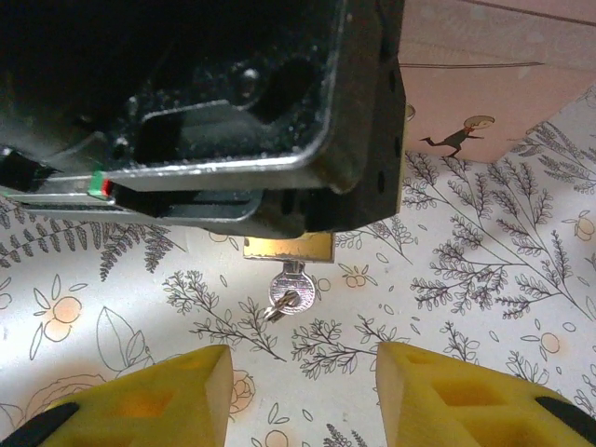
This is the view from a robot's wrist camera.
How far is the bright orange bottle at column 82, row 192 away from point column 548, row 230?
There isn't a bright orange bottle in this view.
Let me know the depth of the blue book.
I can't find the blue book in this picture.
Locate the flower-printed table with one point.
column 484, row 280
Report the depth value at the padlock.
About 11.8 cm.
Tell me the distance between the camera and point column 345, row 335.
15.5 cm.
